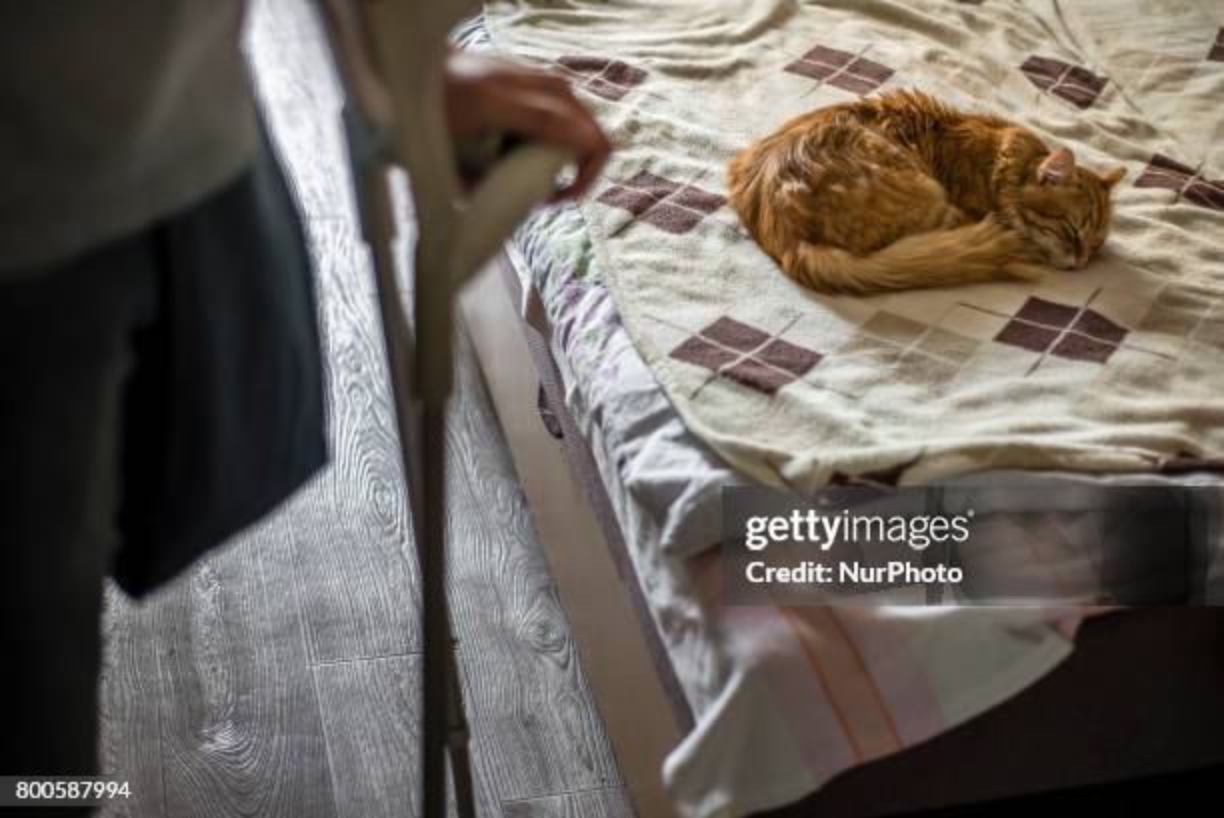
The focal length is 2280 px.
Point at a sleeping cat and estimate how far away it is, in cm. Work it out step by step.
Location: (915, 197)
Edge pixels: (731, 189), (1107, 209)
Size in the image = √((1107 − 731)² + (209 − 189)²) = 377 px
Real size ≈ 40.0 cm
Distance from the camera = focal length × real size ÷ size in the image = 2280 × 40.0 ÷ 377 = 241.9 cm
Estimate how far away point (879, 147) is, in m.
2.45
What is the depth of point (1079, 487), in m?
2.12
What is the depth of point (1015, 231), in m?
2.43
